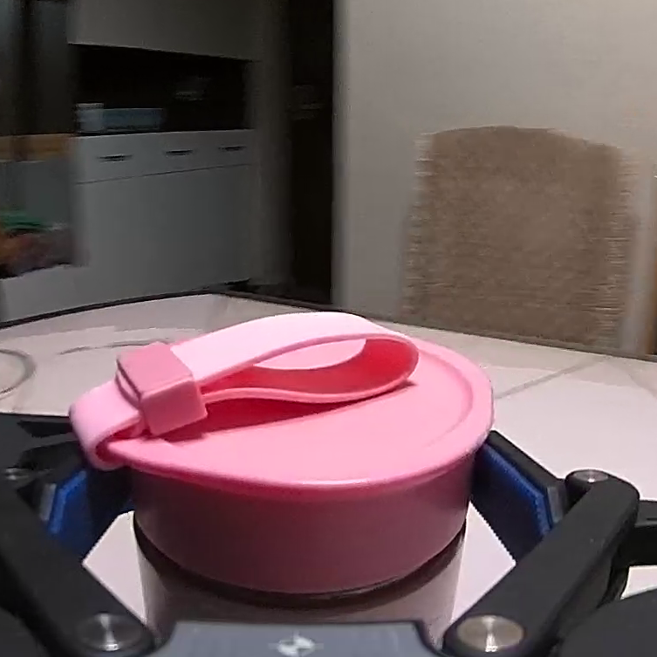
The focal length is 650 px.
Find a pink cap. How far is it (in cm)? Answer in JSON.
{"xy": [323, 489], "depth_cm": 10.2}
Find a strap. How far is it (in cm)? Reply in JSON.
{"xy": [253, 366], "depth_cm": 13.8}
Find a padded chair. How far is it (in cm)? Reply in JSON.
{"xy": [523, 236], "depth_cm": 115.4}
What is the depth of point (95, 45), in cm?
225.4
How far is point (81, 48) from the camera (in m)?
2.245
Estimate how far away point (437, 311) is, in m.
1.246
